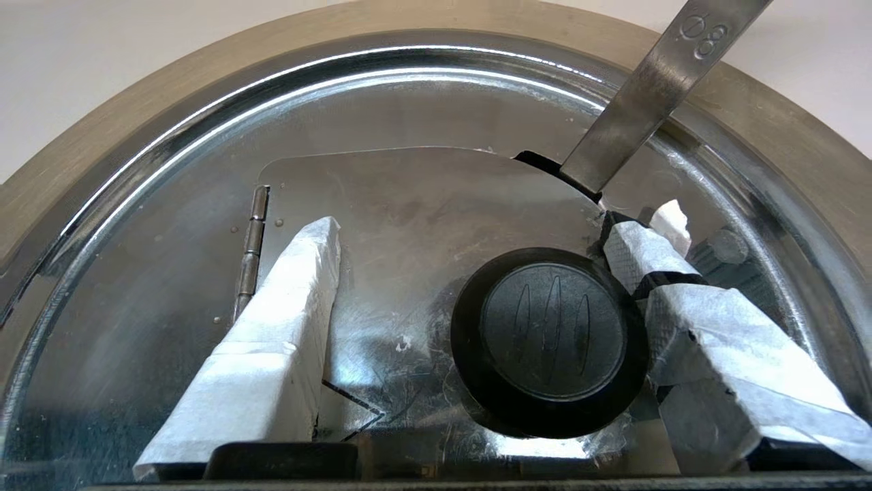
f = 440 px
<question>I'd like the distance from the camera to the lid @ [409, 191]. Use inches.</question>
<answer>5.1</answer>
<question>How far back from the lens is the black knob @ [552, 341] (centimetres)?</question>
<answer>9.0</answer>
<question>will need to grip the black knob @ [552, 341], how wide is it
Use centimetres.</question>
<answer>4.1</answer>
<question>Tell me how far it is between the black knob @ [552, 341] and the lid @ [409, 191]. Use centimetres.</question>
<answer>6.2</answer>
